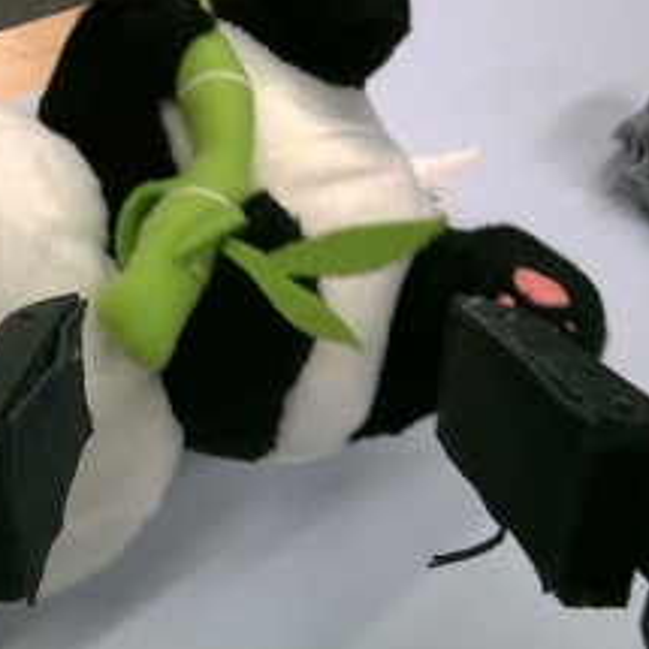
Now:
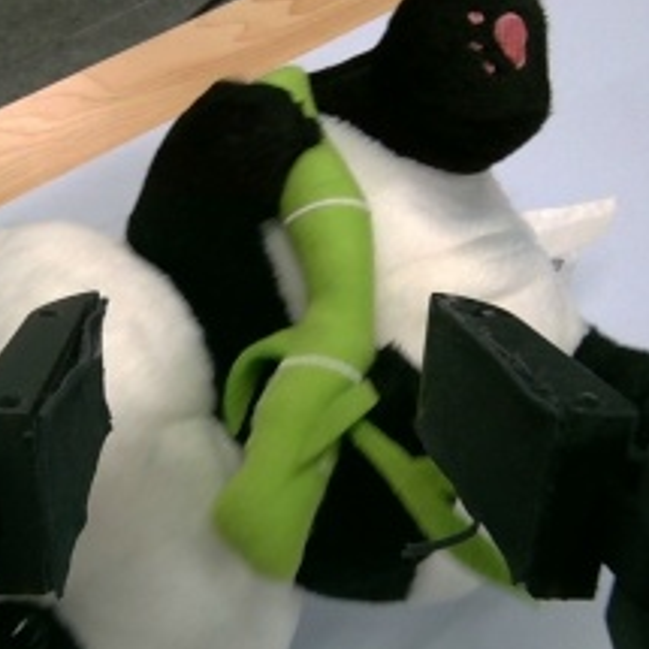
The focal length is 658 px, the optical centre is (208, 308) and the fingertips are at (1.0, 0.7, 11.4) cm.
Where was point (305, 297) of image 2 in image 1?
[192, 155]
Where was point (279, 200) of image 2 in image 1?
[175, 76]
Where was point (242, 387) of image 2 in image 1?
[132, 221]
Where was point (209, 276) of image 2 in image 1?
[109, 140]
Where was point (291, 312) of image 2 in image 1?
[180, 169]
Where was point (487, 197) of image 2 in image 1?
[361, 111]
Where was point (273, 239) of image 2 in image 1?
[169, 115]
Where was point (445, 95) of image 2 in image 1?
out of view
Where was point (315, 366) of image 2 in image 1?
[194, 194]
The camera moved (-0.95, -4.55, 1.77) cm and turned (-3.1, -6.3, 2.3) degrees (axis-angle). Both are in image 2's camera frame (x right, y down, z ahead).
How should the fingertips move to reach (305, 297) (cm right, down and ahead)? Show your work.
Same point in image 1: (192, 155)
Lens distortion: small
With the camera's turn undone = (192, 155) rotated by (3.1, 6.3, -2.3) degrees = (258, 116)
Parallax in y = 116 - 297 = -181 px
Pixels from centre = 116 - 308 = -192 px
Depth = (focal length × move down - pixels from centre × move ahead) / parallax = (658 × (-4.55) - (-192) × 1.77) / (-181) = (-2993.9 - (-339.84)) / (-181) = -2654.06 / (-181) = 14.7 cm
Right of the camera = (x - centre x) × depth / focal length = (305 - 208) × 14.7 / 658 = 2.2 cm
Down from the camera = (y - centre y) × depth / focal length = (297 - 308) × 14.7 / 658 = -0.2 cm
Offset = (right, down, depth) - fingertips = (2.2, -0.2, 14.7) - (1.0, 0.7, 11.4) = (1.2, -0.9, 3.3) cm
Between the fingers? no
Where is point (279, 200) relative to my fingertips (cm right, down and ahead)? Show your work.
Same point in image 1: (175, 76)
Lens distortion: small
With the camera's turn undone = (175, 76) rotated by (3.1, 6.3, -2.3) degrees = (237, 35)
Parallax in y = 35 - 200 = -165 px
Pixels from centre = 35 - 308 = -273 px
Depth = (focal length × move down - pixels from centre × move ahead) / parallax = (658 × (-4.55) - (-273) × 1.77) / (-165) = (-2993.9 - (-483.21)) / (-165) = -2510.69 / (-165) = 15.2 cm
Right of the camera = (x - centre x) × depth / focal length = (279 - 208) × 15.2 / 658 = 1.6 cm
Down from the camera = (y - centre y) × depth / focal length = (200 - 308) × 15.2 / 658 = -2.5 cm
Offset = (right, down, depth) - fingertips = (1.6, -2.5, 15.2) - (1.0, 0.7, 11.4) = (0.6, -3.2, 3.8) cm
Between the fingers? no
